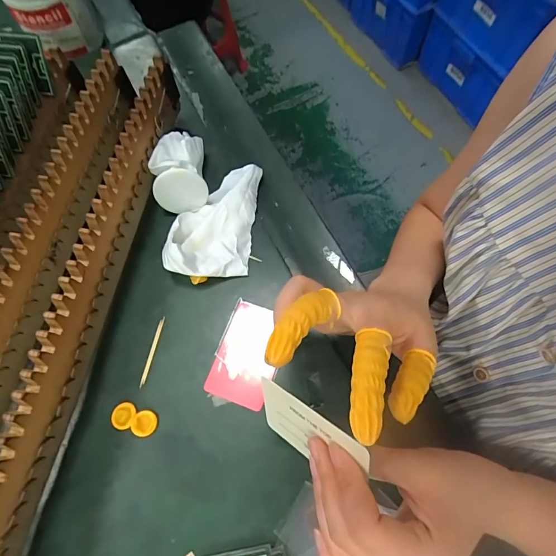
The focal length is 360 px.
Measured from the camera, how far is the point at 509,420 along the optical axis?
11.97 inches

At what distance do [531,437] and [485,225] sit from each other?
0.161 metres

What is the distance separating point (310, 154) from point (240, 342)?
3.802 ft

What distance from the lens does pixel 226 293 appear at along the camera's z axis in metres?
0.350

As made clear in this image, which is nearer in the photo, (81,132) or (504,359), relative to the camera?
(504,359)

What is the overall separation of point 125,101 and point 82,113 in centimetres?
6.4

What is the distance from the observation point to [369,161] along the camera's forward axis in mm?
1339

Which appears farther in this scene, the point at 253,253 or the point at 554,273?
the point at 253,253

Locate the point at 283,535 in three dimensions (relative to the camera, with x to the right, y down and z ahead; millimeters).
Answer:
(4, 194, 274)

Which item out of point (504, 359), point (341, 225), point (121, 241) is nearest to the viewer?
point (504, 359)

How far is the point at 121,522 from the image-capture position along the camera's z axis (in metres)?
0.282

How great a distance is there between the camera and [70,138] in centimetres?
33.2

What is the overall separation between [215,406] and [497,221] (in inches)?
10.40

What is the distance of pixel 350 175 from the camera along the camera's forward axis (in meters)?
1.321

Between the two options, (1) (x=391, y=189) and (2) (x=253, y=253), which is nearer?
(2) (x=253, y=253)

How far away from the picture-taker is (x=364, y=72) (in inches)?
57.95

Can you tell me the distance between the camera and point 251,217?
37.5 centimetres

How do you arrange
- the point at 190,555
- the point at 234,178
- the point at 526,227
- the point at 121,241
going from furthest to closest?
the point at 234,178, the point at 121,241, the point at 190,555, the point at 526,227

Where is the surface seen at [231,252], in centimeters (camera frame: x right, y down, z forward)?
(-4.5, -2.5, 35.4)

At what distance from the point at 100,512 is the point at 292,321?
0.236m

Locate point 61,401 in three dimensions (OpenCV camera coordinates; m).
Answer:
(-0.166, 0.094, 0.278)

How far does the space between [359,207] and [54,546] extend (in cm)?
118.4

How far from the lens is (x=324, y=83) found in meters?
1.488
